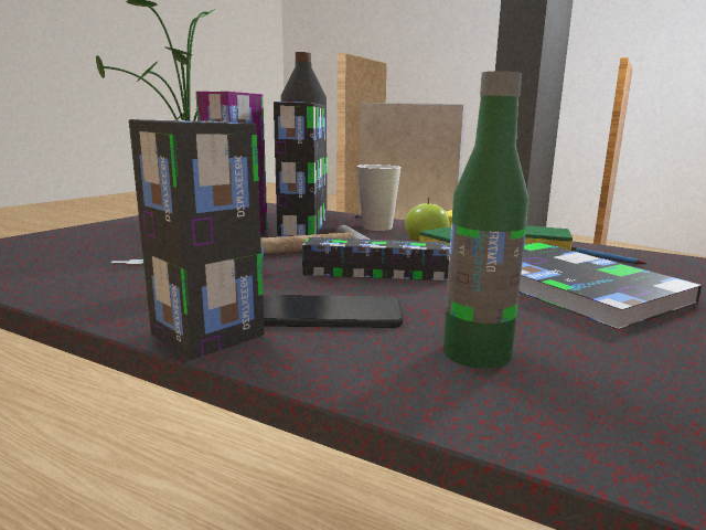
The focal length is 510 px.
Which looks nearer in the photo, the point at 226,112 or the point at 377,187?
the point at 226,112

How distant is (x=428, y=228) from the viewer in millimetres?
782

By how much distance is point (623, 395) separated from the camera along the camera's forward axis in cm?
36.7

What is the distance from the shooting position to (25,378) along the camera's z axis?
168.2 centimetres

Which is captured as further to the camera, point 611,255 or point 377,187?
point 377,187

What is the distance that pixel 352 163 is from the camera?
257.1 centimetres

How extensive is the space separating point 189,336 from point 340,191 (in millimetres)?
2185

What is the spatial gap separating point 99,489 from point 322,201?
2.759 ft

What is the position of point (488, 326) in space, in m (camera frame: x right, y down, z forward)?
(0.109, 0.049, 0.400)

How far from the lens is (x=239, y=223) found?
1.412 ft

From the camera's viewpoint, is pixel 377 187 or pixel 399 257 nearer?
pixel 399 257

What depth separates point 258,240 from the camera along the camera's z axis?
44.7 cm

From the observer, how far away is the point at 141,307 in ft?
1.772

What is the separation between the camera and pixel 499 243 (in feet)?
1.249

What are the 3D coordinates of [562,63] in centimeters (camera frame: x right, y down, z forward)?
(91.6, -88.2, 214.7)

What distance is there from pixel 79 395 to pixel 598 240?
211.4 centimetres

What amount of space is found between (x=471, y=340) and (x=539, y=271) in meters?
0.246
